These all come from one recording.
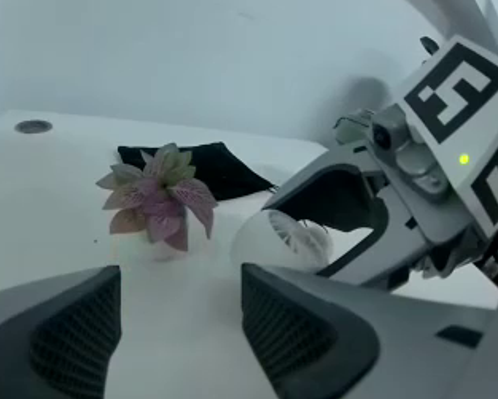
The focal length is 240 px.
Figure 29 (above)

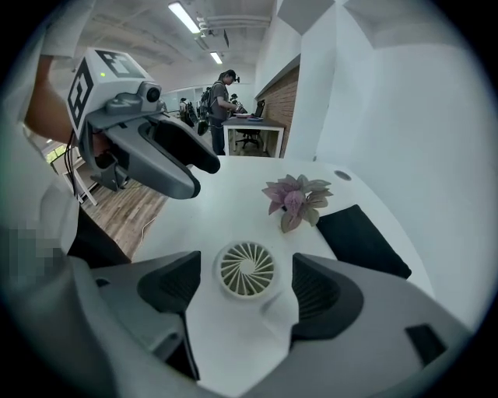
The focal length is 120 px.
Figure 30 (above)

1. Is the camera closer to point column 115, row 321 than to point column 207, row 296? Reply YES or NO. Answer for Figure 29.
YES
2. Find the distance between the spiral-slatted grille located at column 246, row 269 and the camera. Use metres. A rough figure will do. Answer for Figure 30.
0.10 m from the camera.
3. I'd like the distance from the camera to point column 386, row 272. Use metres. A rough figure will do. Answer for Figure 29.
The depth is 0.13 m.
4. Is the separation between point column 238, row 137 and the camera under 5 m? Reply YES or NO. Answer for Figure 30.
YES
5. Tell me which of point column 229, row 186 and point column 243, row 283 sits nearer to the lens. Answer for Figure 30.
Should be point column 243, row 283.
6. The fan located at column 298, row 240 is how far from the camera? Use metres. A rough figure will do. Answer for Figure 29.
That's 0.19 m.
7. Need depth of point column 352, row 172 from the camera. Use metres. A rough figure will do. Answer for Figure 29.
Depth: 0.19 m.
